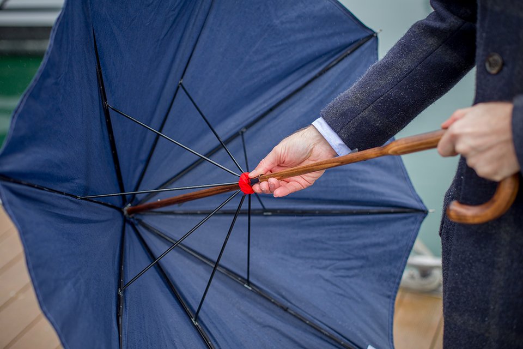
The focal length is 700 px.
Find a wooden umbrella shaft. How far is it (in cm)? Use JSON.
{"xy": [307, 169], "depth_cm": 113.1}
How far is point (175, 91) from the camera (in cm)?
142.3
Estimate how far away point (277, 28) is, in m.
1.45
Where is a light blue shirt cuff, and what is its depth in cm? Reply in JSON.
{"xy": [331, 137], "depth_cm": 123.4}
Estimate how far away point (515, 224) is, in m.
0.95
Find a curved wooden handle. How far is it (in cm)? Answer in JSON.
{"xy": [487, 207], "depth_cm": 92.6}
